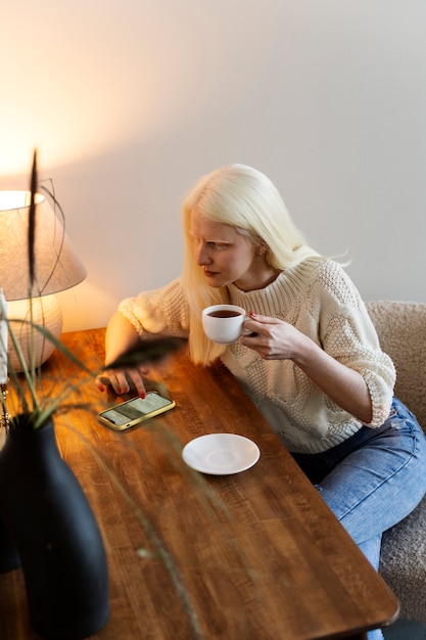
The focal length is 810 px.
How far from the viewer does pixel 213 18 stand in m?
2.12

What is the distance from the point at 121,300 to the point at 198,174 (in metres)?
0.42

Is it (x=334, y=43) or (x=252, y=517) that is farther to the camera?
(x=334, y=43)

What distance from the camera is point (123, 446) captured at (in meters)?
1.61

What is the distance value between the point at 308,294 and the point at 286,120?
2.14 ft

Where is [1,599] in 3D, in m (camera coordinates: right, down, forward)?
(-0.31, 0.41, 1.19)

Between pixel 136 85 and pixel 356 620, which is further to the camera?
pixel 136 85

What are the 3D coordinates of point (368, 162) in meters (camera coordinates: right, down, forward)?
(0.45, -0.46, 2.37)

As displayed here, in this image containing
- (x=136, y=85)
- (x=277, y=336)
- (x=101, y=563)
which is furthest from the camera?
(x=136, y=85)

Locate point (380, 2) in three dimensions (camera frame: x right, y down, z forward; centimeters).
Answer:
(46, -87, 224)

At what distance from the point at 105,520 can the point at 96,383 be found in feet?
1.78

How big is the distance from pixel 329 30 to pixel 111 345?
1.04m

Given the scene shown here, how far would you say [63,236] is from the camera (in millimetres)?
1897

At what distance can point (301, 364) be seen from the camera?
1.69 metres

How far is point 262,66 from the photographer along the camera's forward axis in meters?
2.20

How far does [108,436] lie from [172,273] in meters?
0.78

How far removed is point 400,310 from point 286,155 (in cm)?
54

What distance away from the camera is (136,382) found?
1.83 m

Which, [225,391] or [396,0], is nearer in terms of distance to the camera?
[225,391]

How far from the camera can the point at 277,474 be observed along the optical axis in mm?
1481

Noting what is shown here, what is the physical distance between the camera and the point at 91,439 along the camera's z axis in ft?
5.39

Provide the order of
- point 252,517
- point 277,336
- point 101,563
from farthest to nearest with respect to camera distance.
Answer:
point 277,336, point 252,517, point 101,563

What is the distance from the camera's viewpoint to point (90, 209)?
220cm
